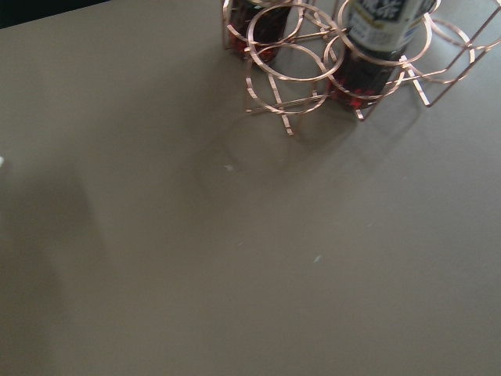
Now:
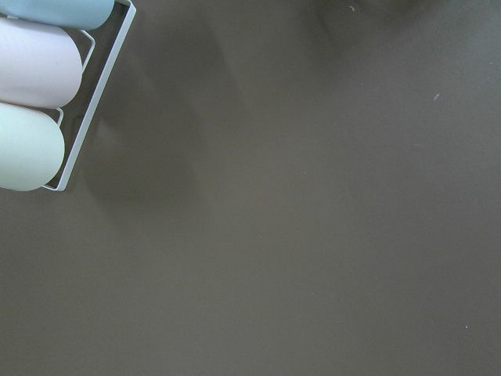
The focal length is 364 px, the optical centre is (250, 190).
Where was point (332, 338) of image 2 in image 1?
out of view
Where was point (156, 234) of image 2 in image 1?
out of view
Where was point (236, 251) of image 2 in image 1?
out of view
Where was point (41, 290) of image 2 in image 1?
out of view
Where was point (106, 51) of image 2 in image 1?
out of view
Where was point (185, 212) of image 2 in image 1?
out of view
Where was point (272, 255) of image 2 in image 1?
out of view
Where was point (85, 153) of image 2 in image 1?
out of view
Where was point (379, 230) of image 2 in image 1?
out of view
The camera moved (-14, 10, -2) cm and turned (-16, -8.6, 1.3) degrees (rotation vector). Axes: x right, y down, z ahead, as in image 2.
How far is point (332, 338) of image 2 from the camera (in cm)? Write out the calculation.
Same point in image 1: out of view, so can't triangulate
Depth by eye ≈ 38.0 cm
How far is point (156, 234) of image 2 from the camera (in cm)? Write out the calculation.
Same point in image 1: out of view, so can't triangulate
Depth by eye ≈ 38.6 cm
